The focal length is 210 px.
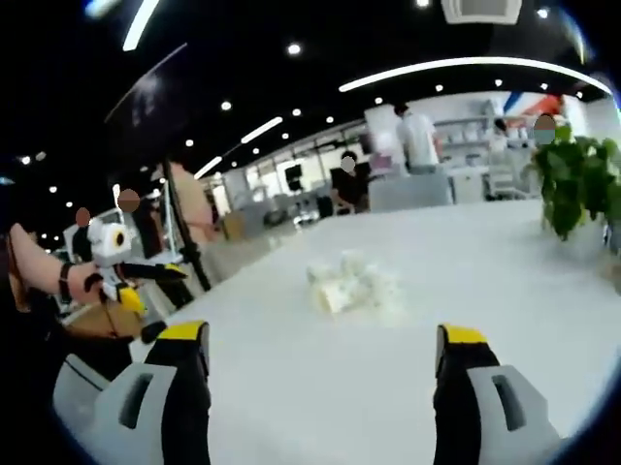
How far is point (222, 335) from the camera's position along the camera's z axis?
364 millimetres

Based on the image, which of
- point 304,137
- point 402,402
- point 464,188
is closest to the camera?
point 402,402

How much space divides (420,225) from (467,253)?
31.0 centimetres

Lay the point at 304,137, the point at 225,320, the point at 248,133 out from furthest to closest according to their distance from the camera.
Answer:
the point at 304,137 → the point at 248,133 → the point at 225,320

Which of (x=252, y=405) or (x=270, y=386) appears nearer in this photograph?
(x=252, y=405)

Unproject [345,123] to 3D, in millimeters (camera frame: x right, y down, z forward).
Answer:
(712, -3255, 5306)

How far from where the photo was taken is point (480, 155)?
3290 millimetres

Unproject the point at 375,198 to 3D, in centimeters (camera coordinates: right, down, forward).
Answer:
(30.2, -20.9, 109.9)

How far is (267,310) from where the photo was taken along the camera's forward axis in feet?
1.43

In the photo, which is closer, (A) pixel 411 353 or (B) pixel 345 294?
(A) pixel 411 353

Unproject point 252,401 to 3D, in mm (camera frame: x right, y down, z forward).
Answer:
(-93, 227, 202)

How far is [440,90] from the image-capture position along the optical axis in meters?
3.29

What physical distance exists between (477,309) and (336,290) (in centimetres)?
25.6

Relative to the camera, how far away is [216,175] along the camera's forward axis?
16.352ft

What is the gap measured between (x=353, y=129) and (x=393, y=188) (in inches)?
199.81

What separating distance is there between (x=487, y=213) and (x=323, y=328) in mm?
768

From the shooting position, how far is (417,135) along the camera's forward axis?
1937 millimetres

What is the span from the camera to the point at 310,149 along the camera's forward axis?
224.76 inches

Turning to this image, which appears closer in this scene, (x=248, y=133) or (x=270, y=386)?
(x=270, y=386)

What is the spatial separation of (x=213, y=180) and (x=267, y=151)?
175.2 centimetres

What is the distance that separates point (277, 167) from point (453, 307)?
232.49 inches

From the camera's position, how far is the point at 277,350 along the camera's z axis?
30.4 centimetres

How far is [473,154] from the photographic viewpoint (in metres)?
3.40

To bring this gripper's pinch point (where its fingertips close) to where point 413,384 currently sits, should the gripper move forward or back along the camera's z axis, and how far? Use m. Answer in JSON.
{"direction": "forward", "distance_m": 0.054}

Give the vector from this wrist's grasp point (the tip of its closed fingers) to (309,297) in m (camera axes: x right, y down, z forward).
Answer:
(-0.039, 0.084, 0.322)

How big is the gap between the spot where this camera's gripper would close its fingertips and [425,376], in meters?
0.18

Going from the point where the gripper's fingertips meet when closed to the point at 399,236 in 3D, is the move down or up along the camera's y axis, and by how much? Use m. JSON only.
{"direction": "up", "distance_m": 0.052}
